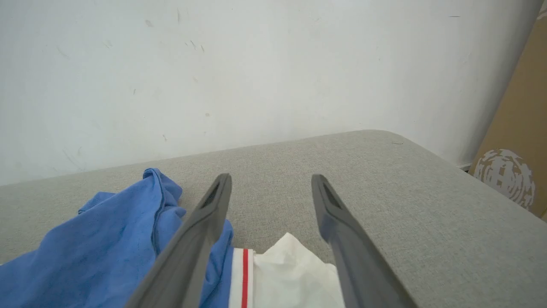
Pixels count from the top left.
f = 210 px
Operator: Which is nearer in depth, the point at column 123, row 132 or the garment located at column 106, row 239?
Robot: The garment located at column 106, row 239 is closest.
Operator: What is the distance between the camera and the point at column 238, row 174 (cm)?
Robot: The depth is 34 cm.
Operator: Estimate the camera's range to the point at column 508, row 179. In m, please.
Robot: It's 0.61 m away.
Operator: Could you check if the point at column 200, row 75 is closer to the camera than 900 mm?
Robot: Yes
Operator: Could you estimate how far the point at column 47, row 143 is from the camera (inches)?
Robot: Around 21 in.
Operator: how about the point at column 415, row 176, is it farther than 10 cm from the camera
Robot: Yes
